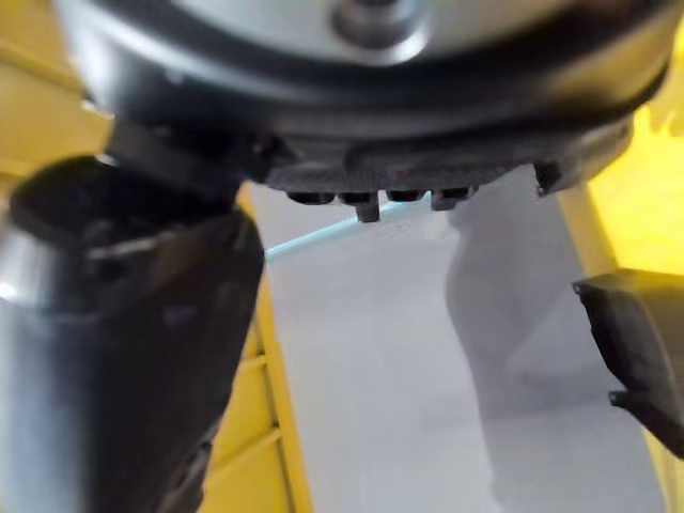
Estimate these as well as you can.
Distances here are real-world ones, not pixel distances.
- how far between the spot at pixel (x=97, y=51) and the spot at pixel (x=406, y=90)
- 6.9 centimetres.
- camera to the spot at pixel (x=537, y=138) distance pls
- 7.5 centimetres.
- Tell me the distance from the viewpoint to the spot at pixel (x=406, y=90).
- 8.3 centimetres.
